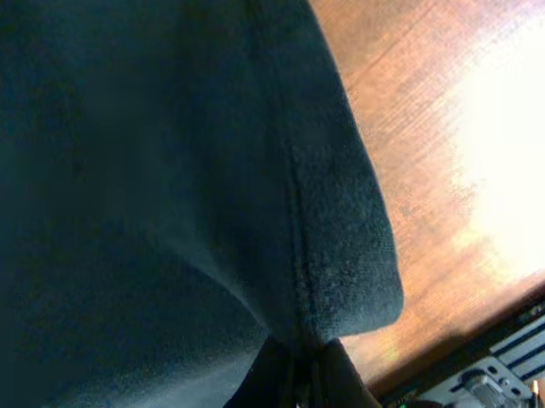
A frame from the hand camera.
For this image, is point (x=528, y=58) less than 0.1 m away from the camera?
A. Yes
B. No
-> B. No
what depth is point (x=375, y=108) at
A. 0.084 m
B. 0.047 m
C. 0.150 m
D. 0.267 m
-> D. 0.267 m
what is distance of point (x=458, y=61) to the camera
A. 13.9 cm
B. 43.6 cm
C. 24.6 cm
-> C. 24.6 cm
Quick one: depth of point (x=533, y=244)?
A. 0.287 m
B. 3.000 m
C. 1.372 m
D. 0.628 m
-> A. 0.287 m
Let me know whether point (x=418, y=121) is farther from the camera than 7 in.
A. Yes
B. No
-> A. Yes
